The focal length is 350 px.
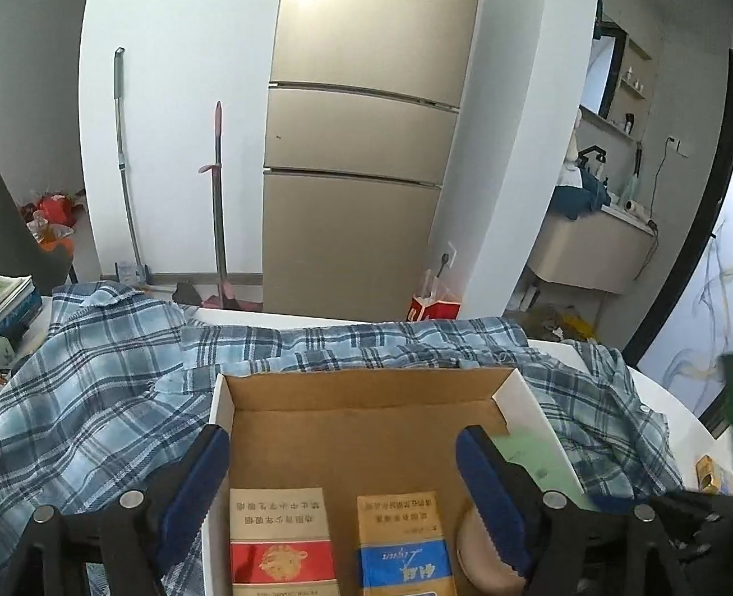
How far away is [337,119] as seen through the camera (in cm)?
84.1

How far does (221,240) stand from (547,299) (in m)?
1.895

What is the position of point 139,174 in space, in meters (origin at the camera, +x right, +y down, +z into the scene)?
(-0.978, -0.579, 1.214)

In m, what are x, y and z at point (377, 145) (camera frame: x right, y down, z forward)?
(0.036, -0.428, 0.897)

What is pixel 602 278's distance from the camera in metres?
1.407

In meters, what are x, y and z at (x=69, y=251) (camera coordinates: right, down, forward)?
(-1.076, -0.209, 0.908)

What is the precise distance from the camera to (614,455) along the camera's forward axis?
0.801 ft

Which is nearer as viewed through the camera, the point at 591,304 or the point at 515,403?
the point at 515,403

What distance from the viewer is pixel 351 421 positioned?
0.814 ft

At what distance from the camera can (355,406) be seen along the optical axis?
10.12 inches

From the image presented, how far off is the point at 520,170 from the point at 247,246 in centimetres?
120.7

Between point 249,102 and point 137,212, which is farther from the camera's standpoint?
point 137,212

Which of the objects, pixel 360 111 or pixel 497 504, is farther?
pixel 360 111

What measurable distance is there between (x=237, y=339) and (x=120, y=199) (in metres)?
1.467

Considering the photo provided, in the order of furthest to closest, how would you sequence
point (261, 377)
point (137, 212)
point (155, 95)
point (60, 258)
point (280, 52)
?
point (137, 212) > point (155, 95) > point (60, 258) > point (280, 52) > point (261, 377)

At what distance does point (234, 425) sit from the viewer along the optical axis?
22.2 centimetres

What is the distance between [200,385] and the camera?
24.5 centimetres

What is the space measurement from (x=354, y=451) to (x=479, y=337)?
0.209 m

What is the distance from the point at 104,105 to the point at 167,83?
1.033ft

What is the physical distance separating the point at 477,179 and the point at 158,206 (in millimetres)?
1366

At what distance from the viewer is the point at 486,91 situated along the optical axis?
1139mm

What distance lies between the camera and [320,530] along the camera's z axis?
0.157 metres

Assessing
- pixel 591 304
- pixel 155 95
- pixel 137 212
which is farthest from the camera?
pixel 591 304
